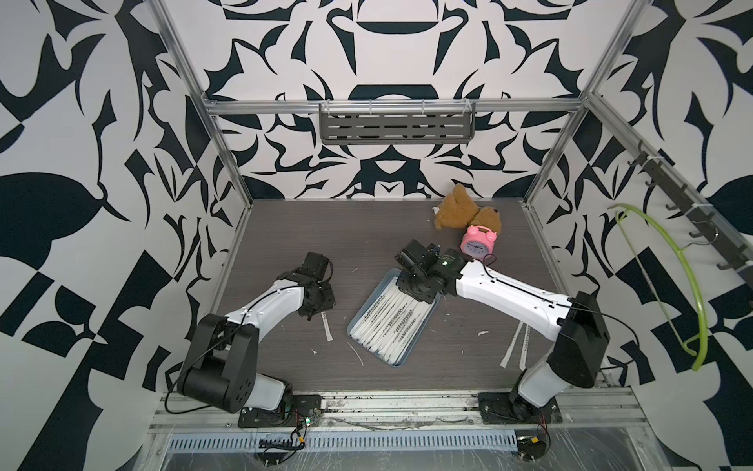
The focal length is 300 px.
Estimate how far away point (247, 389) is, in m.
0.467
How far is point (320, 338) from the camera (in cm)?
87.4
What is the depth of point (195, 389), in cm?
43.2
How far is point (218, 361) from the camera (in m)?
0.464
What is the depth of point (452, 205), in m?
1.082
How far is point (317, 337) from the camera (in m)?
0.873
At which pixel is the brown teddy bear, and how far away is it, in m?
(459, 209), 1.079 m
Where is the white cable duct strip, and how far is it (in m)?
(306, 441), 0.715 m
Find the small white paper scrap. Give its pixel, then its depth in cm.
(357, 353), 85.0 cm
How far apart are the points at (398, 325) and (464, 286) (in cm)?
40.2
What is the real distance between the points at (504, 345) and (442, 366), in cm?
19.3
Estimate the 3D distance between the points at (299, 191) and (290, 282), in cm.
68.5
